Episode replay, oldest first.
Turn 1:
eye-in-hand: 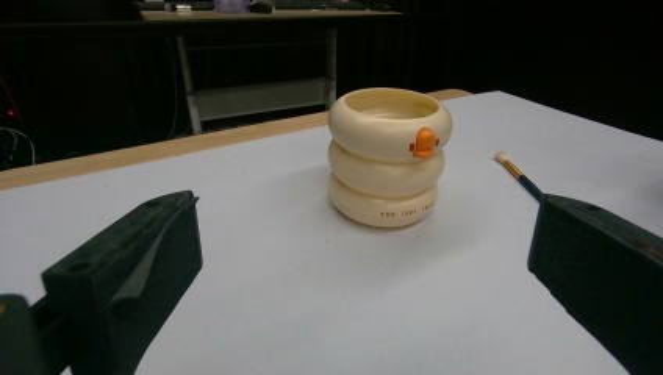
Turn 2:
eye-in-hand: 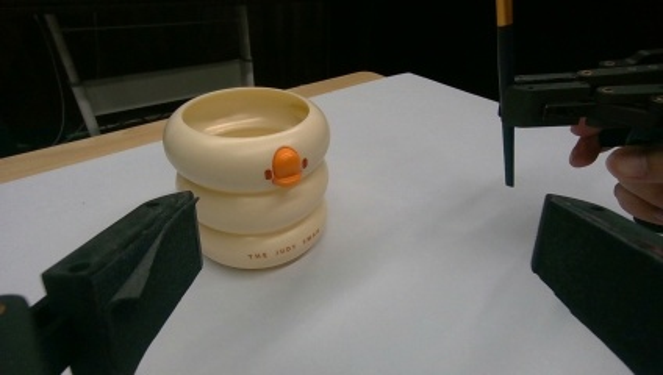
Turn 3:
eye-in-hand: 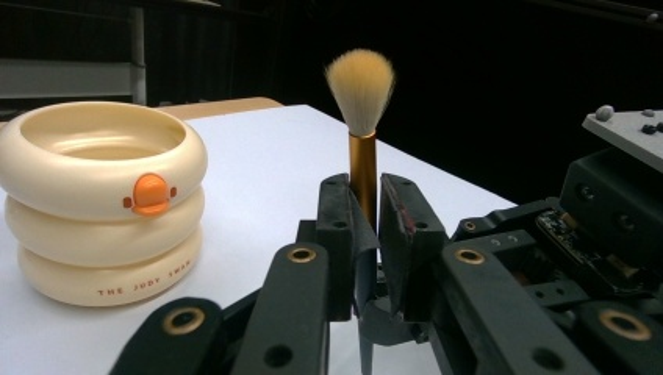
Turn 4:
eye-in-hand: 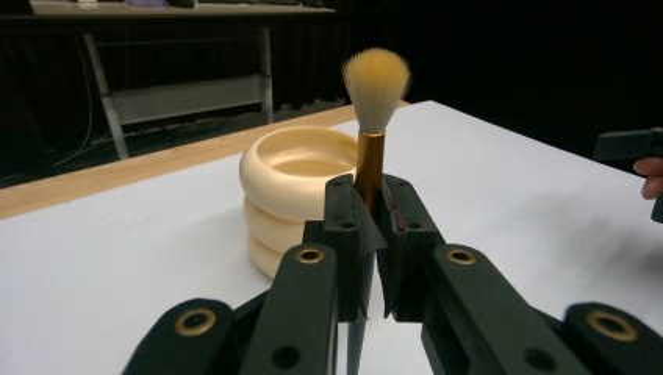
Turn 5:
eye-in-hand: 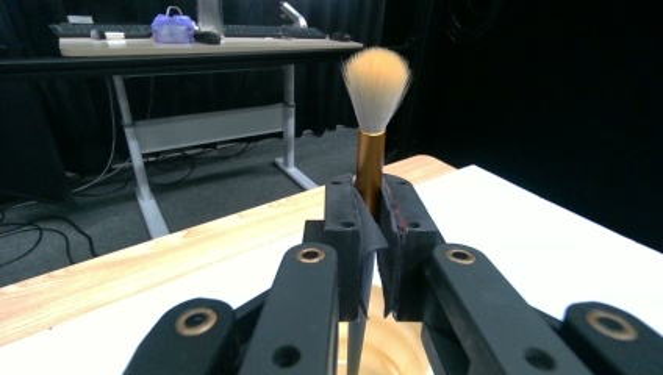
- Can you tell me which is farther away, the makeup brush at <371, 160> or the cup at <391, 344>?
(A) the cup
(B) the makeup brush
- (A)
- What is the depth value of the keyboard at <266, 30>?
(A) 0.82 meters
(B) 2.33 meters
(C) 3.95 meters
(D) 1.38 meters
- (D)
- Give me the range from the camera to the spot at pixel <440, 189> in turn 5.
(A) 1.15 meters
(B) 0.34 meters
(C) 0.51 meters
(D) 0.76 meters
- (C)
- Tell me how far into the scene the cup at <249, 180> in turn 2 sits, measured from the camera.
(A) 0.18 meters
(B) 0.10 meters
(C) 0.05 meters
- (A)
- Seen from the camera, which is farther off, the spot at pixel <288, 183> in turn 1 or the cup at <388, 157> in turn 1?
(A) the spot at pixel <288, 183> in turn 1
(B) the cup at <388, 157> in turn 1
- (A)
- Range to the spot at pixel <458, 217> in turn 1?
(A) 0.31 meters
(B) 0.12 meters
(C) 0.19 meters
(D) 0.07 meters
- (A)
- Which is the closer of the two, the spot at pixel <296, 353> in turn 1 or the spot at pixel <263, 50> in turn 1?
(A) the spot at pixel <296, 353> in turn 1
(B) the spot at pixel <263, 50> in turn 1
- (A)
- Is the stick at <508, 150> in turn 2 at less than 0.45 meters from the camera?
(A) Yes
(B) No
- (A)
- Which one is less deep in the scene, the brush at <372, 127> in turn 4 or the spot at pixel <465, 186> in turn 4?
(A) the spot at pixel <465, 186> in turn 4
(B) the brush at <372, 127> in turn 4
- (B)
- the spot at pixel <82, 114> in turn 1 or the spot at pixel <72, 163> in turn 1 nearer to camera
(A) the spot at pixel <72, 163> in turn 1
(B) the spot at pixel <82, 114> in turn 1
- (A)
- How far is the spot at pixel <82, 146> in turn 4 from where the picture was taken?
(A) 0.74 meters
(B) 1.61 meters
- (B)
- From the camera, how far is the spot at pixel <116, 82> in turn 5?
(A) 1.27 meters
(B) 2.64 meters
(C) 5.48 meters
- (A)
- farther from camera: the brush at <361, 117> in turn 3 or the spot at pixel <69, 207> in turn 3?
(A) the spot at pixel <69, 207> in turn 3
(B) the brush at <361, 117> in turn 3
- (A)
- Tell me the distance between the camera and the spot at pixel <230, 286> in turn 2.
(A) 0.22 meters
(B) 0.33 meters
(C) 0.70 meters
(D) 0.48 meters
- (A)
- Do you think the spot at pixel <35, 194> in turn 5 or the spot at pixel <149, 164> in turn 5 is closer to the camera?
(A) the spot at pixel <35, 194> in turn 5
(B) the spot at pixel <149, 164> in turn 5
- (A)
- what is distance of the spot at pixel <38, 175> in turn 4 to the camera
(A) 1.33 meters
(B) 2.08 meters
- (A)
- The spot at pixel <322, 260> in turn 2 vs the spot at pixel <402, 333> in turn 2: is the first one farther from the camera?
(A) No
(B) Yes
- (B)
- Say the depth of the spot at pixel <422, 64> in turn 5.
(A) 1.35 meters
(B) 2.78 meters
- (A)
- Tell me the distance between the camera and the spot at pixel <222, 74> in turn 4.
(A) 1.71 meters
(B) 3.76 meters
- (A)
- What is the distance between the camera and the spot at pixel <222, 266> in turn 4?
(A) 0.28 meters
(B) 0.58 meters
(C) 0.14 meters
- (A)
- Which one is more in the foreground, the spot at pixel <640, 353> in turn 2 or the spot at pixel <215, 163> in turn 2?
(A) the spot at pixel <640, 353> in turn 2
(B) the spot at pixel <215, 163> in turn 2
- (A)
